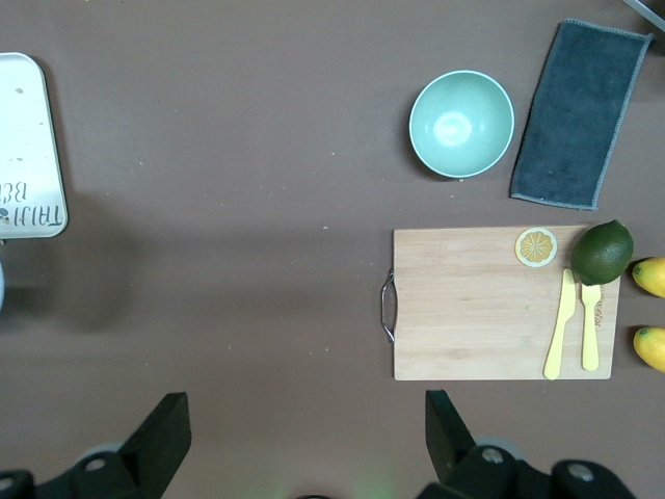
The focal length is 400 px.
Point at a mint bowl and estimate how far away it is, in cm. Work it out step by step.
Position in the image: (462, 124)
Edge pixels: (423, 162), (500, 85)
Apparent size = √((500 - 423)² + (162 - 85)²) = 109 px
Physical size ≈ 13.8 cm
Depth = focal length × physical size / apparent size = 400 × 13.8 / 109 = 50.6 cm
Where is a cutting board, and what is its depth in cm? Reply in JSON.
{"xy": [468, 301], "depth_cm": 60.2}
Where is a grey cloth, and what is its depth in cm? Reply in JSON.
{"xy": [579, 115], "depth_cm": 54.9}
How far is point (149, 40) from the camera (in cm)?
56.3
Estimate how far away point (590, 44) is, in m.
0.533
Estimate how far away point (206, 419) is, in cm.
66.6
